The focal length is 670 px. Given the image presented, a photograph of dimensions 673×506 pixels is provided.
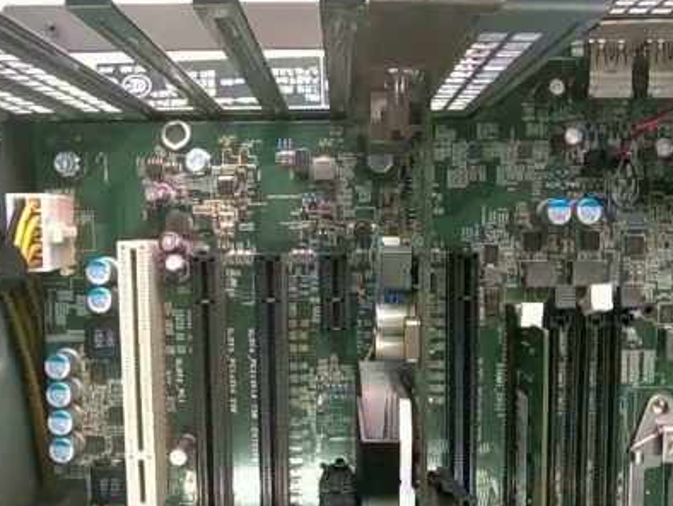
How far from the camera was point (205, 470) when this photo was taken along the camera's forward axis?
0.219 meters

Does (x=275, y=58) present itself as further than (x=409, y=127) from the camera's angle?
No

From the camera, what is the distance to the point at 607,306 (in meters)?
0.200

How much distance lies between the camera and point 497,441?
0.218 metres

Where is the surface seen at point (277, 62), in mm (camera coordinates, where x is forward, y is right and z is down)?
(152, -13, -42)

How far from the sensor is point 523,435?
0.217m

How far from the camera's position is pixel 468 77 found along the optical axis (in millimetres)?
162

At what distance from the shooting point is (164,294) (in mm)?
219

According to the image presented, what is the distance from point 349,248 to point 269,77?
0.069 metres

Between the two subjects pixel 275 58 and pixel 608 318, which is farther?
pixel 608 318

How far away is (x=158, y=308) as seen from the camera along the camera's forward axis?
0.709ft

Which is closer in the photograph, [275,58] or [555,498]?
[275,58]

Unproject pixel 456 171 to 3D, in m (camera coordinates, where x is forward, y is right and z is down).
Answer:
(0.217, 0.039, -0.026)

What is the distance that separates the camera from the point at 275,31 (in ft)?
0.420

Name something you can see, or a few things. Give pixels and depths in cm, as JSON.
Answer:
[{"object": "motherboard", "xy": [632, 205], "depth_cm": 21.6}, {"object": "gpu", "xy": [383, 479], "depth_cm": 12.8}]

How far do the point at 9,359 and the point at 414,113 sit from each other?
0.146 metres

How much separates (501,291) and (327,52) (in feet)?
0.357

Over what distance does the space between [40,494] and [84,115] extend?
11.9cm
